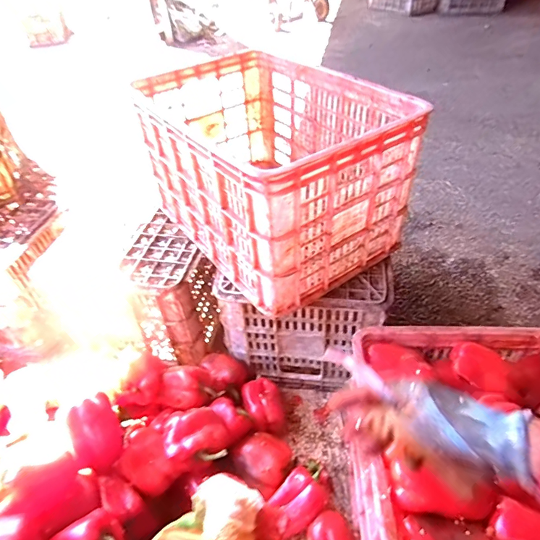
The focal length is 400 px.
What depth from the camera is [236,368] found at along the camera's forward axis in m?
0.894

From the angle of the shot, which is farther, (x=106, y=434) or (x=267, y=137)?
(x=267, y=137)

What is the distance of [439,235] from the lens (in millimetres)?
1357

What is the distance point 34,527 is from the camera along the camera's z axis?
553mm

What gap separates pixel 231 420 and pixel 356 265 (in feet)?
1.253

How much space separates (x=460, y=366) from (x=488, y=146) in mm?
1590

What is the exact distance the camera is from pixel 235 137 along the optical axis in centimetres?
106.1

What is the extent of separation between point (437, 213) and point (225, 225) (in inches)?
41.04

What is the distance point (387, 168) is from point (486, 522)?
19.95 inches

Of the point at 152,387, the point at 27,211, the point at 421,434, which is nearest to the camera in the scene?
the point at 421,434

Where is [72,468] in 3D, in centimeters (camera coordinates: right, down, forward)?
(-31.7, 31.8, 64.6)

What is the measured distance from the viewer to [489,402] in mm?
572

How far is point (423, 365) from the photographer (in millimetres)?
612

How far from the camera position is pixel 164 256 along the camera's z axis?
875 mm

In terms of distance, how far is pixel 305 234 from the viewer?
636mm

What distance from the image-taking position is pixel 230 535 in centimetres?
27.4

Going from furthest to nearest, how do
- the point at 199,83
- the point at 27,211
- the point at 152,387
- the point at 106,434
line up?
the point at 27,211 → the point at 199,83 → the point at 152,387 → the point at 106,434

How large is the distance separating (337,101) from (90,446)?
0.789 meters

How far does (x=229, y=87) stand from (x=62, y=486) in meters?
0.884

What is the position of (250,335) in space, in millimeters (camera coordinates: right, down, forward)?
(-42, 138, 852)

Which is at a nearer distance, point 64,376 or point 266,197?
point 266,197

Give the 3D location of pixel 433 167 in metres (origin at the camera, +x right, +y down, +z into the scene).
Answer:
(0.712, -0.445, 1.755)

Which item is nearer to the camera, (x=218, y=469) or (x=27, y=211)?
(x=218, y=469)
